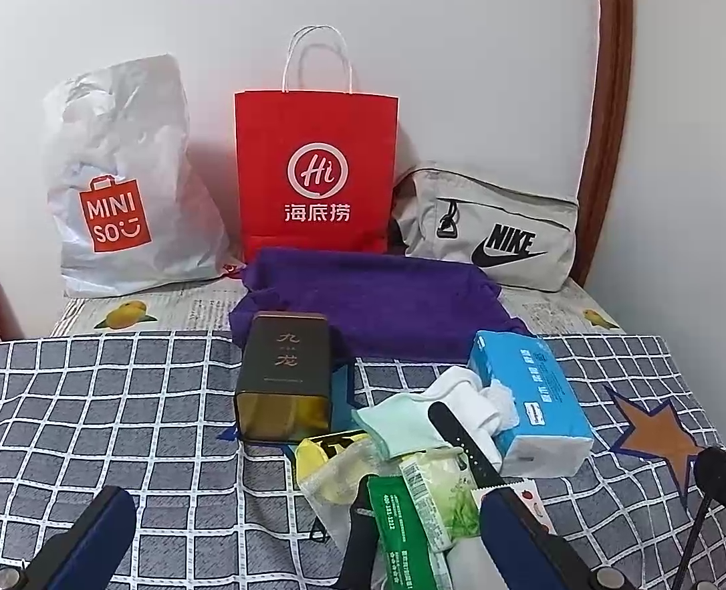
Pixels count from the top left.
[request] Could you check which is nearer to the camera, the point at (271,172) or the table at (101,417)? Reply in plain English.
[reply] The nearer one is the table at (101,417).
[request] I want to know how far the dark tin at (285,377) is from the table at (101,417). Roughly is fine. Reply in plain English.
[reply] I'd say 0.19 metres.
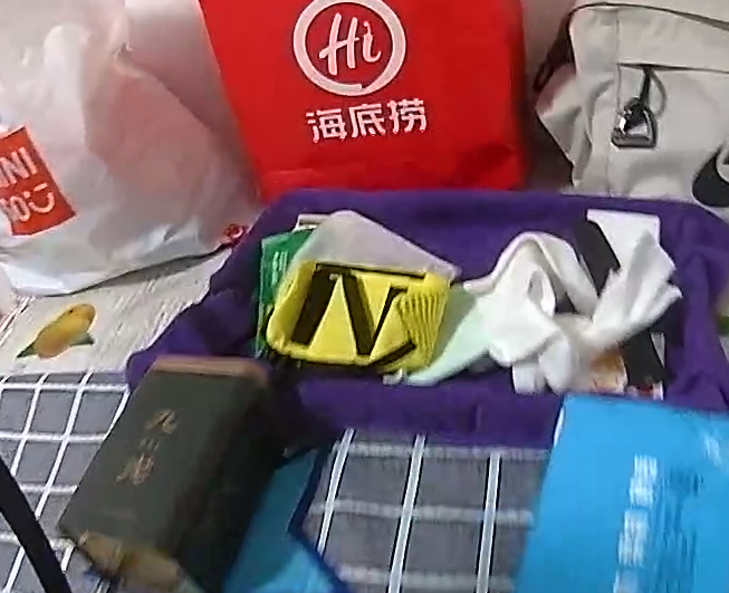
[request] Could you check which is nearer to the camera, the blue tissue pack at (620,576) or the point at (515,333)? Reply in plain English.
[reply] The nearer one is the blue tissue pack at (620,576).
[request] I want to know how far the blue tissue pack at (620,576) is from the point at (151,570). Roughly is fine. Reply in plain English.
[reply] I'd say 0.22 metres.
